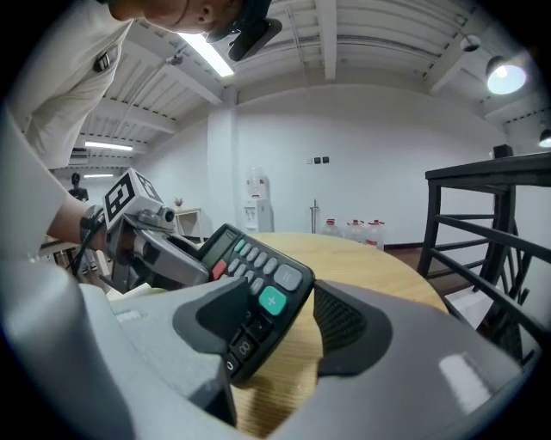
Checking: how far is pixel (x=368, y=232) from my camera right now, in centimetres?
Maybe 150.0 cm.

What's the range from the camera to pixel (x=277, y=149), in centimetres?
Looks like 182.5 cm.

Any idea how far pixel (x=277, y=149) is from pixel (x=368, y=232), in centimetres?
Straight line: 172.9 cm.

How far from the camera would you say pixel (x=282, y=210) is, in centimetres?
Around 195.4 cm.

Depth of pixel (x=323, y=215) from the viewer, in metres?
About 1.811 m from the camera.

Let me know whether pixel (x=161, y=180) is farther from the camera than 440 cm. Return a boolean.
False

